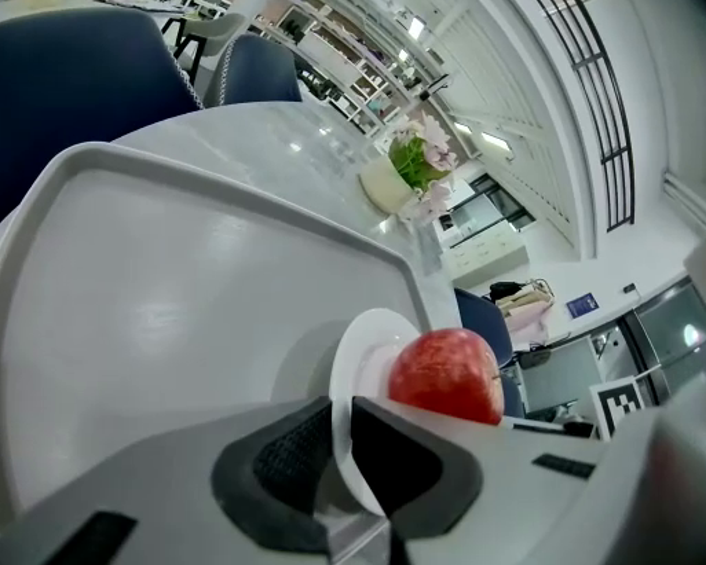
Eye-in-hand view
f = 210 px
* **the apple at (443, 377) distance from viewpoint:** 0.115 meters
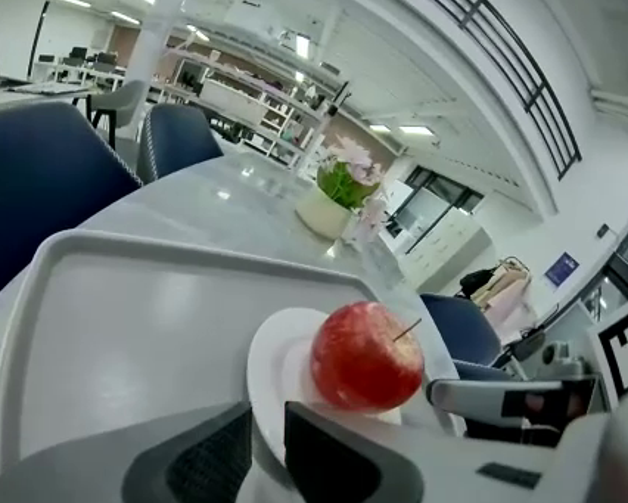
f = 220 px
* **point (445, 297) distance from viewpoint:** 0.893 meters
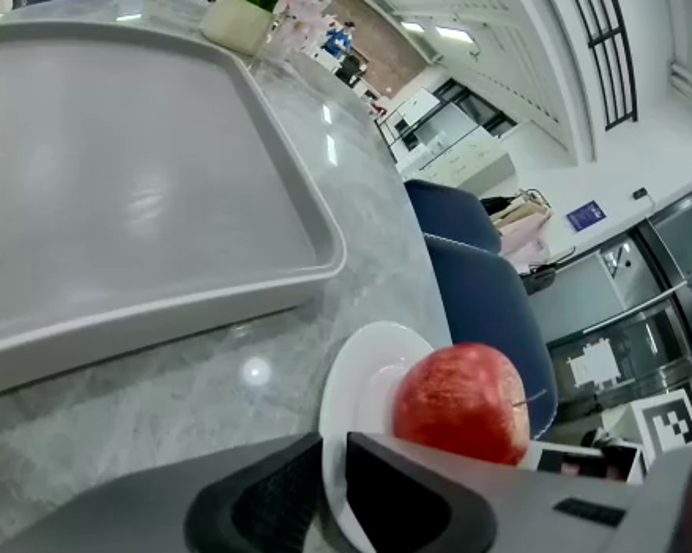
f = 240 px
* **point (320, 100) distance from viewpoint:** 0.394 meters
